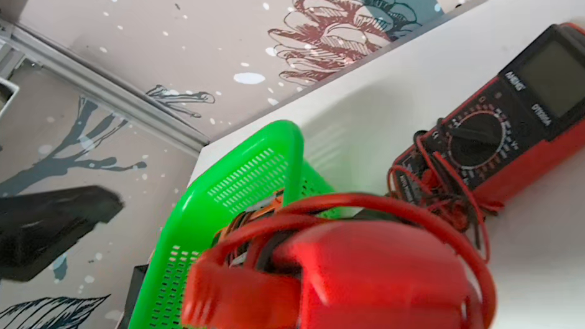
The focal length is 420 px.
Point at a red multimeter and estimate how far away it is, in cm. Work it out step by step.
Pixel: (564, 91)
Edges: (498, 74), (568, 157)
Size in the image = √((568 − 498)² + (157 − 74)²) = 109 px
Actual size ≈ 8.2 cm
Depth = focal length × actual size ÷ size in the image = 420 × 8.2 ÷ 109 = 31.6 cm
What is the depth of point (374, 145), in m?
0.472
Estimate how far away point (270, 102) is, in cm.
77.7
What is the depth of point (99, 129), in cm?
81.9
